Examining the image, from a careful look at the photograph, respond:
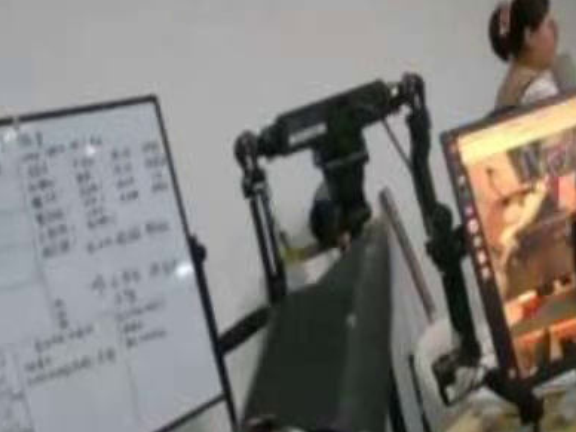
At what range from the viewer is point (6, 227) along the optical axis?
2242 millimetres

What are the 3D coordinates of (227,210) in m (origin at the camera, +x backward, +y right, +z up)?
(-2.759, -0.213, 0.010)

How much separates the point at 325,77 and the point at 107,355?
1.256 meters

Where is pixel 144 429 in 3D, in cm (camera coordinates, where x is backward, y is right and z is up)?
(-244.2, -45.1, -52.4)

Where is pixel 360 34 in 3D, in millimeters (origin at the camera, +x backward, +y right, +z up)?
(-3215, 324, 599)

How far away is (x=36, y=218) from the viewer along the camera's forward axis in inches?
90.50

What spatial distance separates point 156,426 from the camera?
2472 millimetres

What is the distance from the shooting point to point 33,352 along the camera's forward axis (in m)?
2.248

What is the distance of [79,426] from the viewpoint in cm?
231.3

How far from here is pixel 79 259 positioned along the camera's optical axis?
7.751ft

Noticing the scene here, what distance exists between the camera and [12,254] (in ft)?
7.348

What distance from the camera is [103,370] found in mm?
2375

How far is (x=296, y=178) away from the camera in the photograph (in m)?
2.932
